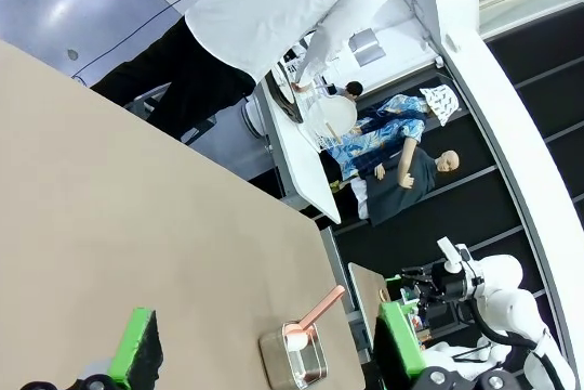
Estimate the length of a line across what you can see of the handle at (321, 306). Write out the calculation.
True size ≈ 11.1 cm
Edge pixels: (300, 328), (343, 286)
Apparent size = √((343 - 300)² + (328 - 286)²) = 60 px
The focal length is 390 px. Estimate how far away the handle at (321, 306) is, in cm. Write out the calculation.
Depth = focal length · true size / apparent size = 390 · 11.1 / 60 = 72.2 cm
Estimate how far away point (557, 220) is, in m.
2.465
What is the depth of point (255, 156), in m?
3.575
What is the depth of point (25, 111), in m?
0.390
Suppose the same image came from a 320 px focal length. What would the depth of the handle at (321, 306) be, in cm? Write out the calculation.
Depth = focal length · true size / apparent size = 320 · 11.1 / 60 = 59.2 cm
